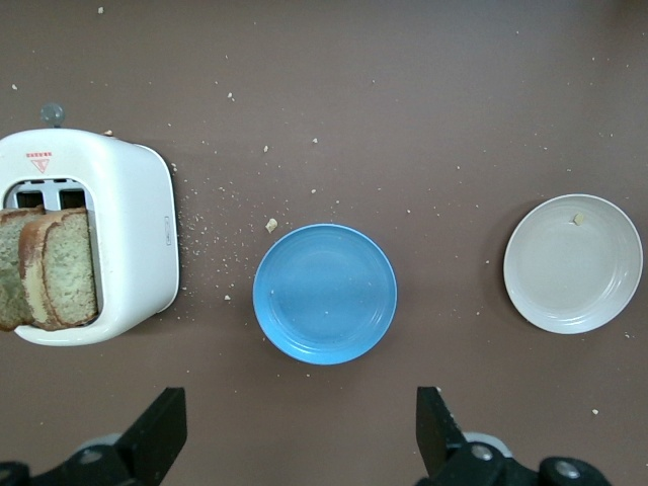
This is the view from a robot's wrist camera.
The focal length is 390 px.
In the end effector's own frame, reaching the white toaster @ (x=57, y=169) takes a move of two hundred fifty-five millimetres to the left, one hundred nineteen millimetres up and two hundred twenty-eight millimetres forward.
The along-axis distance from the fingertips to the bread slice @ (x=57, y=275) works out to one hundred eighty millimetres.
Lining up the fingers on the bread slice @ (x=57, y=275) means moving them two hundred twenty-eight millimetres to the left and twenty-one millimetres up.
